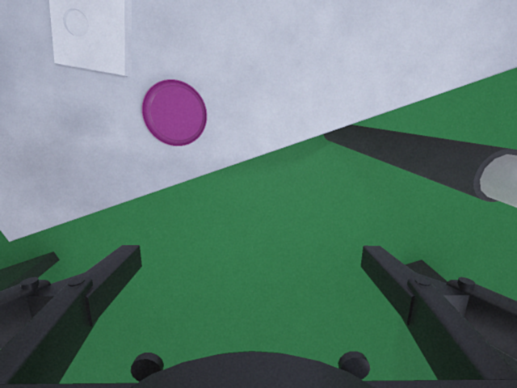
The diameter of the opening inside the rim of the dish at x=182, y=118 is 0.088 m.
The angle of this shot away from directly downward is 19 deg.
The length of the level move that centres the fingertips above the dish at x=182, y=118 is 0.116 m.
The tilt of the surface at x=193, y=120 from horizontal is 0 deg.
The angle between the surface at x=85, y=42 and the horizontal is 0 deg.
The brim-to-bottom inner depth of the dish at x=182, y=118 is 0.011 m.
